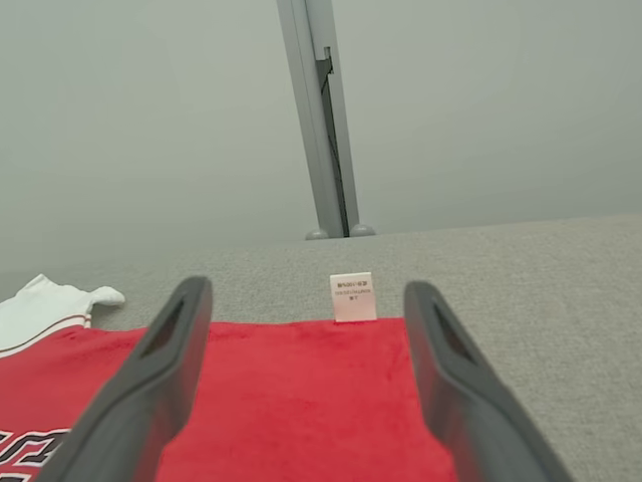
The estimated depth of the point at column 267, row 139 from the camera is 71.7 centimeters.
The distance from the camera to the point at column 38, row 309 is 39.5 centimeters.
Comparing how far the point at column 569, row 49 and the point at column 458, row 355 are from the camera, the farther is the point at column 569, row 49.
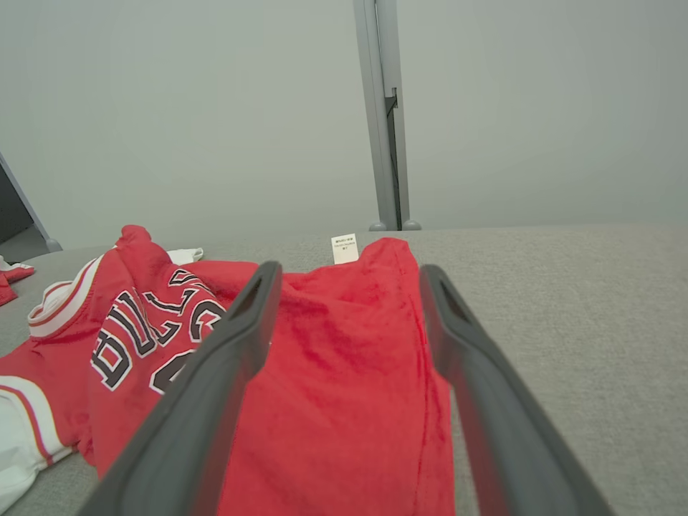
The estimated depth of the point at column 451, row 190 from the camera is 67.6 centimeters.
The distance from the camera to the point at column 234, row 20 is 60.9 centimeters.
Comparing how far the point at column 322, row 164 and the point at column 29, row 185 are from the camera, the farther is the point at column 29, row 185.
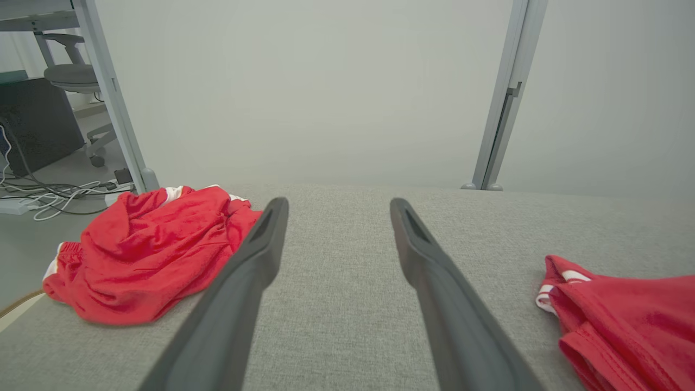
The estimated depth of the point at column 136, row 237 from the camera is 25.5 centimeters.
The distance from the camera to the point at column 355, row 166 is 74.4 centimeters.
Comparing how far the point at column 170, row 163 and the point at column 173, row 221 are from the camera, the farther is the point at column 170, row 163.
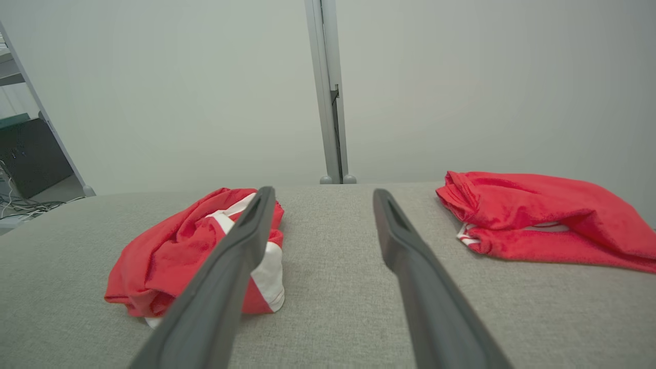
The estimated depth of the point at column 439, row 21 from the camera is 53.3 centimeters.
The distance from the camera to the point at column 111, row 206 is 48.3 centimeters.
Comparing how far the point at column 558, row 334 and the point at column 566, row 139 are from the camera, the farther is the point at column 566, row 139.
